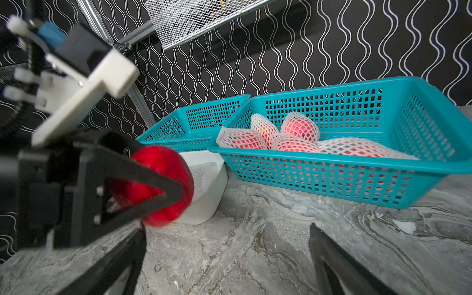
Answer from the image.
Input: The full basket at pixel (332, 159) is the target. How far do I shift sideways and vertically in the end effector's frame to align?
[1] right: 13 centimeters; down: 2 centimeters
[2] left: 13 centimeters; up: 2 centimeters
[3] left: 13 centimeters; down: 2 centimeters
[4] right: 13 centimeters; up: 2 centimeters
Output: 1
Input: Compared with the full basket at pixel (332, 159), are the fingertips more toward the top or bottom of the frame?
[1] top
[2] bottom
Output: 2
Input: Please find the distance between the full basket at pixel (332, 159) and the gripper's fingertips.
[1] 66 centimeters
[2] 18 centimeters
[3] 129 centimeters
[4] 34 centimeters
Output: 2
